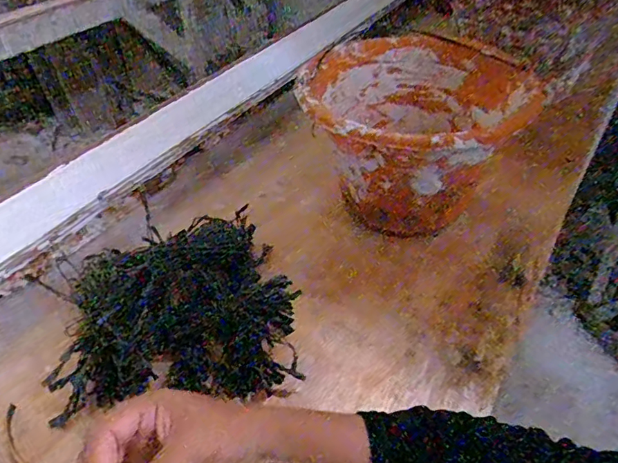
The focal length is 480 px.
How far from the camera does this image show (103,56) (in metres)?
2.11

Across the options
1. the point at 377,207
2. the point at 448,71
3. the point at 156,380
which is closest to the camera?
the point at 156,380

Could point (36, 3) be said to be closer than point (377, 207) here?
No

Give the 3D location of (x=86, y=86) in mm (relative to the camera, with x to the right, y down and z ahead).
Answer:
(-1015, -663, 2197)

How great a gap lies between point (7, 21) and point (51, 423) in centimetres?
128.8

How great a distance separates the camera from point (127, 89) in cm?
219.7

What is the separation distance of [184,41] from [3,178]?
1.08 metres

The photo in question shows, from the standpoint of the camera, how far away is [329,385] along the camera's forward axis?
0.43 meters

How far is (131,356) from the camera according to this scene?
1.401ft

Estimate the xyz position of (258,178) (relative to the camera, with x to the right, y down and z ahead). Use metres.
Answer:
(-0.070, -0.072, 0.661)

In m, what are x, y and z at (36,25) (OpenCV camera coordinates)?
(-0.756, -0.573, 1.340)

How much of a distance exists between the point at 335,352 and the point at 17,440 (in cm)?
27.9

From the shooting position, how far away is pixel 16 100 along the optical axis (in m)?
2.15

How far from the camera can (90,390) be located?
16.43 inches

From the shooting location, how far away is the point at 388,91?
2.063 ft

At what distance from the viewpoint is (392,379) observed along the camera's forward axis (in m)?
0.44

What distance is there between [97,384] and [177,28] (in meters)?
1.60

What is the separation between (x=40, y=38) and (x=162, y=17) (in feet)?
1.54

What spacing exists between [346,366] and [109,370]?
212 millimetres

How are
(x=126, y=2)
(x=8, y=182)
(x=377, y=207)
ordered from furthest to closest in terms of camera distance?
(x=8, y=182), (x=126, y=2), (x=377, y=207)

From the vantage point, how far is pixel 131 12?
1.68 m

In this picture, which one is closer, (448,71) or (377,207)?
(377,207)

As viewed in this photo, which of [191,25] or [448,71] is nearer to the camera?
[448,71]
